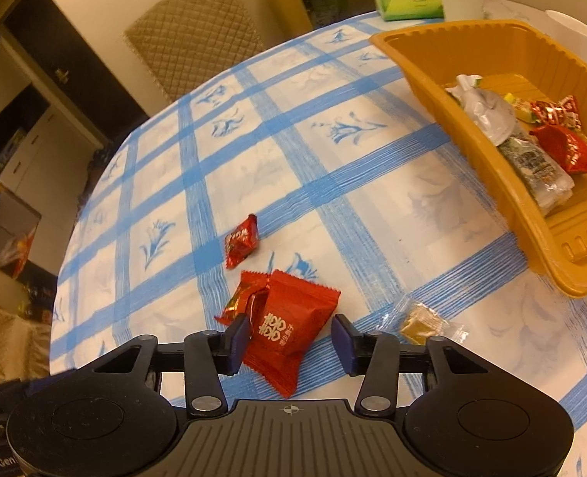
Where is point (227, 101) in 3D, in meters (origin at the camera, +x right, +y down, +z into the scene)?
(-0.095, -0.200, 0.379)

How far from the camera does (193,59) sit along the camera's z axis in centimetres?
86.7

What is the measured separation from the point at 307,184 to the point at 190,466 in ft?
0.731

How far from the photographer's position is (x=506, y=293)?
141 mm

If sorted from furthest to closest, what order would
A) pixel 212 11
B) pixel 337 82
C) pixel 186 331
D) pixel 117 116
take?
pixel 117 116 > pixel 212 11 > pixel 337 82 > pixel 186 331

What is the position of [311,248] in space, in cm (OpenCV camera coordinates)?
(1.3, 0.7, 20.8)

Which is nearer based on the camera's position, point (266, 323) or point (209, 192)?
point (266, 323)

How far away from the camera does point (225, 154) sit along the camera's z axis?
1.001 ft

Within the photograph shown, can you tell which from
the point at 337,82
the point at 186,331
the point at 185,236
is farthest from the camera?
the point at 337,82

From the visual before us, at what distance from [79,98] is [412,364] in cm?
330.1

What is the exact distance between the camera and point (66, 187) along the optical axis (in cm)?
185.7

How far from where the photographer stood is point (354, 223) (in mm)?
205

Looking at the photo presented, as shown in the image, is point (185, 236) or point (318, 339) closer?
point (318, 339)

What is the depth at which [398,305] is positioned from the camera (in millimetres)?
166

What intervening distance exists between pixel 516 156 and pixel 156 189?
37.0cm

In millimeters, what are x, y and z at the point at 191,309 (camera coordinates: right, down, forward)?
(-82, 56, 218)

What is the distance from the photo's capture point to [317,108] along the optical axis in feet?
0.957

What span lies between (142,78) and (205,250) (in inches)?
47.41

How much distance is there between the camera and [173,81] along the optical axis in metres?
0.897

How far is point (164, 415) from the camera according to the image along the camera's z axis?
4.8cm

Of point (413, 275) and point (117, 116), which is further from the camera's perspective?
point (117, 116)

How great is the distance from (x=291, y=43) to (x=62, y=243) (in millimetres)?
2156

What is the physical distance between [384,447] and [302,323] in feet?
0.357
